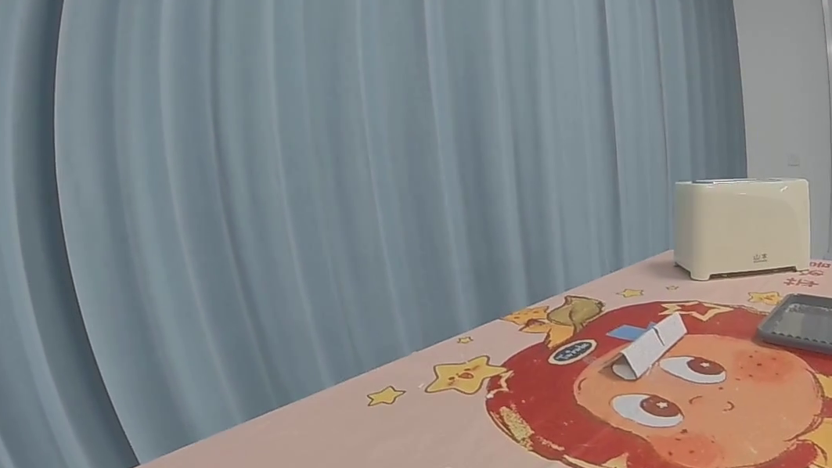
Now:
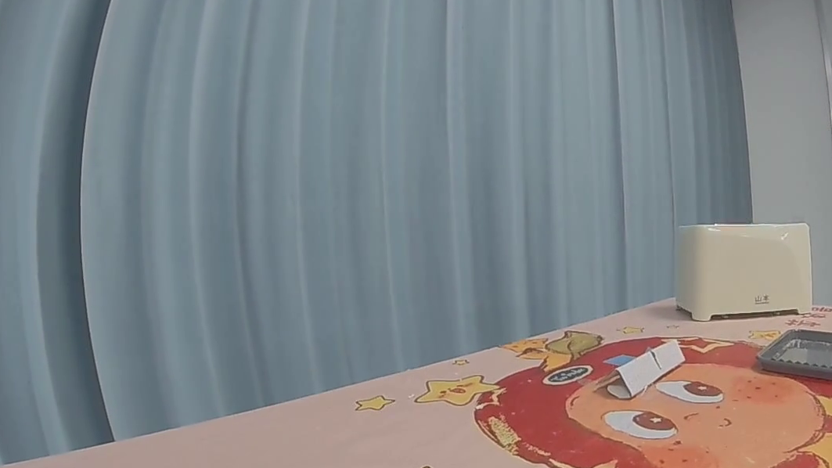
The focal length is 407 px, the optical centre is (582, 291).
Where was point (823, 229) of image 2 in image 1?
[819, 168]
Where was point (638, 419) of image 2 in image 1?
[644, 404]
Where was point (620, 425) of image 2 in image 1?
[628, 412]
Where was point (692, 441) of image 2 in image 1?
[697, 428]
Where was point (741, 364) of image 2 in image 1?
[742, 335]
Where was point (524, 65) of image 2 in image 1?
[507, 10]
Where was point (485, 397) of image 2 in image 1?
[494, 383]
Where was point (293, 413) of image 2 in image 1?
[308, 415]
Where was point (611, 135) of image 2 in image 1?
[601, 78]
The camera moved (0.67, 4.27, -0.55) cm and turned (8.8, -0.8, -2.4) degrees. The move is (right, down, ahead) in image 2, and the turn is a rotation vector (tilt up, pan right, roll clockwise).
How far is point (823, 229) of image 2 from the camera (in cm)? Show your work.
Same point in image 1: (819, 168)
Lens distortion: too large to triangulate
Depth by eye ~ 247.2 cm
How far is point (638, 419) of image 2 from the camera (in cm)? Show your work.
Same point in image 1: (644, 404)
Lens distortion: small
Without the rotation = (644, 404) rotated by (-8.8, 0.8, 2.4) degrees = (647, 478)
Parallax in y = 478 - 419 = 59 px
Pixels from centre = 478 - 291 = 187 px
Depth = (focal length * move down - pixels from centre * move ahead) / parallax = (407 * 4.27 - 187 * (-0.55)) / 59 = (1737.89 - (-102.85)) / 59 = 1840.74 / 59 = 31.2 cm
